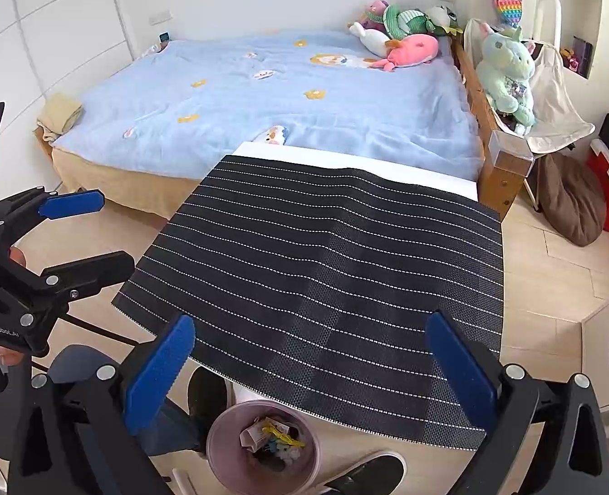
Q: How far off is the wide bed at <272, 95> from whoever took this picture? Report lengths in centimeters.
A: 74.3
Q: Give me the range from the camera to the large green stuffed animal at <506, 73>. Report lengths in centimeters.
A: 65.8
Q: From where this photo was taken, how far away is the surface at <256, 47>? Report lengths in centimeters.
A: 115.6
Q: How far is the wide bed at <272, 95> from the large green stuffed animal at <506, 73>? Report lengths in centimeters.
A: 84.2
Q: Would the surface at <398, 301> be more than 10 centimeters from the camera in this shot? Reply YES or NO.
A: YES.
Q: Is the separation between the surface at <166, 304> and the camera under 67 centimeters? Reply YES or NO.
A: YES.
